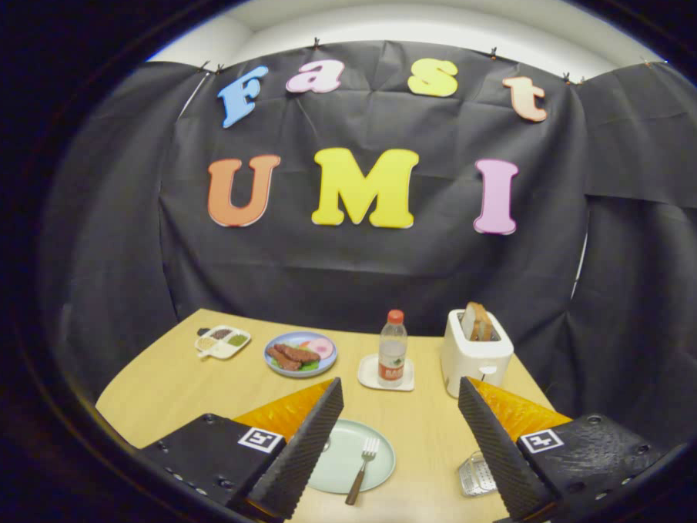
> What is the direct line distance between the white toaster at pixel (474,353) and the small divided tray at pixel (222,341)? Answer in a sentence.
It comes to 70.7 centimeters.
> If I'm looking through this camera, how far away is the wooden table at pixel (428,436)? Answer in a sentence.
It's 34.7 centimeters away.
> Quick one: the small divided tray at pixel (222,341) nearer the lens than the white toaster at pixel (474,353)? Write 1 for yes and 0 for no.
0
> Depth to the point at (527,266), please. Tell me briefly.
Estimated at 72.0 centimeters.
